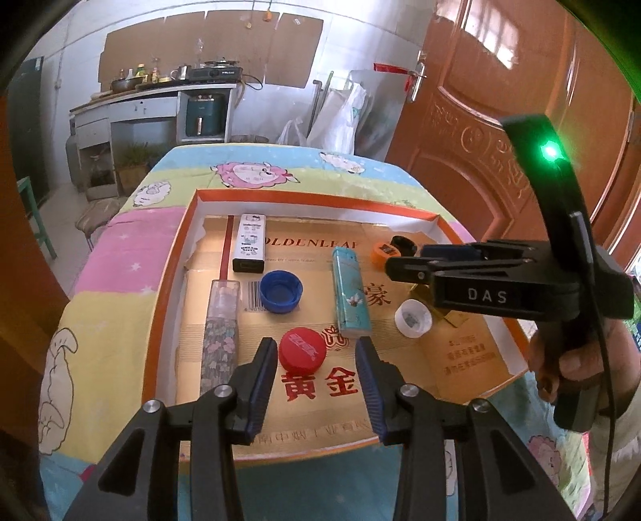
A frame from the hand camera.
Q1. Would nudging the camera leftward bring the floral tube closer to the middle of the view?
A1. yes

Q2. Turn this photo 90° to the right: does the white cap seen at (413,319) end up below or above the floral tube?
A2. below

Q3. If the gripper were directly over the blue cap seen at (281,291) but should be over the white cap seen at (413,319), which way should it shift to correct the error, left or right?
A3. right

